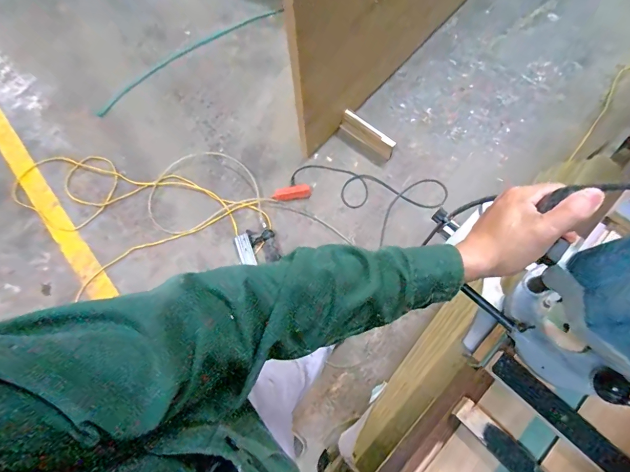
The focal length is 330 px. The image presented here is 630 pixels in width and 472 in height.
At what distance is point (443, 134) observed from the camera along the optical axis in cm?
154.8

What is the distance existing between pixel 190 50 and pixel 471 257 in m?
1.923

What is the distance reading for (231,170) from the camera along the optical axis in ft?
5.019

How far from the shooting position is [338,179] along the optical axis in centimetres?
148.0

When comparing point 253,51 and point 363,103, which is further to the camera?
point 253,51

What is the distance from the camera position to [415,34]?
1477 mm

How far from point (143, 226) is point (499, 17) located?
2.035 metres

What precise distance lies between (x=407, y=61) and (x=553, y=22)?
773 millimetres

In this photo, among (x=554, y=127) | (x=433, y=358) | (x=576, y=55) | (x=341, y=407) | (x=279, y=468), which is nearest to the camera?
(x=279, y=468)

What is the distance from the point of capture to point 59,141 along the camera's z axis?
1679 millimetres

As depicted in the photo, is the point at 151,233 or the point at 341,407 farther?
the point at 151,233

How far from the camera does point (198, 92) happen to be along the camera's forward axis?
1.794 meters

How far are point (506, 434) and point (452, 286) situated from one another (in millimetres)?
198

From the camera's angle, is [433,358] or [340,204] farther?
[340,204]

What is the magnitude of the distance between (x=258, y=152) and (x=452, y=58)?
1.074 m

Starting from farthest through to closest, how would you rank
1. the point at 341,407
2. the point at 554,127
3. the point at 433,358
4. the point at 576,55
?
the point at 576,55
the point at 554,127
the point at 341,407
the point at 433,358

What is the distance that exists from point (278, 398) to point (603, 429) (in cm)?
47.7

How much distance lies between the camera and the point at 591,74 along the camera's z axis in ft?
5.113

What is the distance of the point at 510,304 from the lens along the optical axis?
1.373 feet

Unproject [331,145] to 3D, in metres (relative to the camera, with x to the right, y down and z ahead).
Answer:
(0.076, -0.415, 1.509)

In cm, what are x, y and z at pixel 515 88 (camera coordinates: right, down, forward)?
(95.7, -70.5, 157.8)

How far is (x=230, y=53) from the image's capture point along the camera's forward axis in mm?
1783

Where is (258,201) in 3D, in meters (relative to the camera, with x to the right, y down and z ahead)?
(-0.247, -0.149, 1.446)
